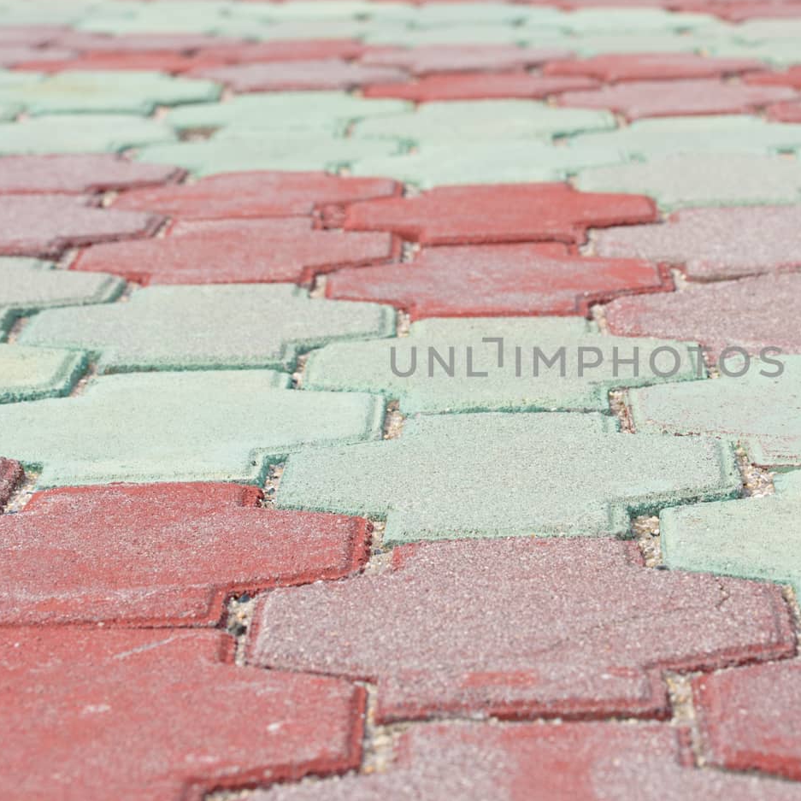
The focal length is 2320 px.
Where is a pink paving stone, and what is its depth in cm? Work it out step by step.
Location: (519, 628)
Endpoints: (248, 637), (789, 624)
Span in the image = √((789 − 248)² + (637 − 624)²) = 541 px
True span ≈ 21.6 cm
Depth = focal length × true span / span in the image = 2320 × 21.6 / 541 = 92.6 cm
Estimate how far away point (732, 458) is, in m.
1.088
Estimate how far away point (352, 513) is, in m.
1.033
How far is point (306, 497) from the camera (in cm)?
104.5
